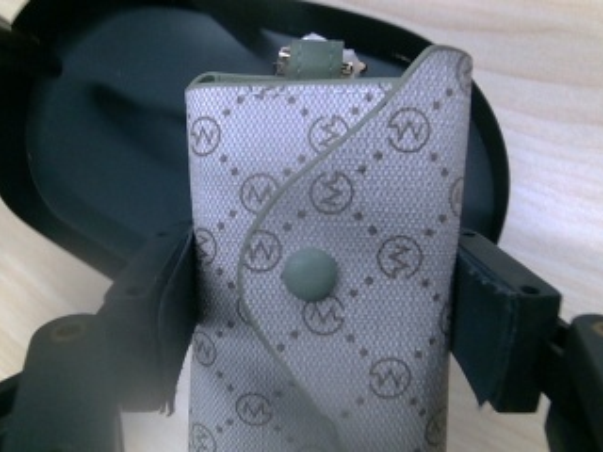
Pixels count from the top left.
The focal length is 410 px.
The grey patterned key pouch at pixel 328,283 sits 79 millimeters from the camera.
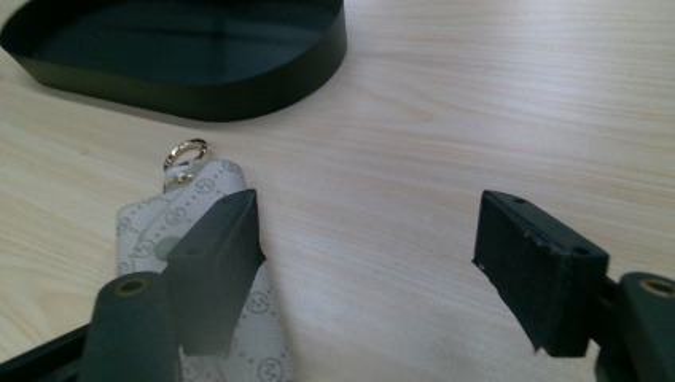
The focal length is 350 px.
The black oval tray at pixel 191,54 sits 271 millimeters from the camera.
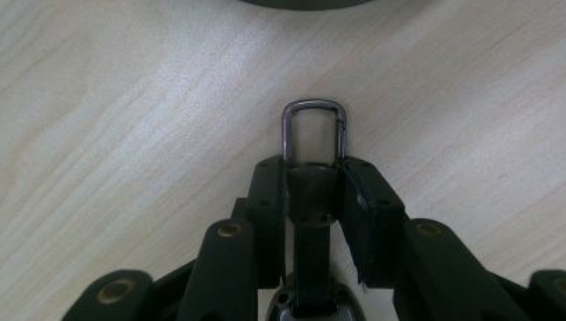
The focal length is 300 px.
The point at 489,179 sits 109 millimeters from the camera.
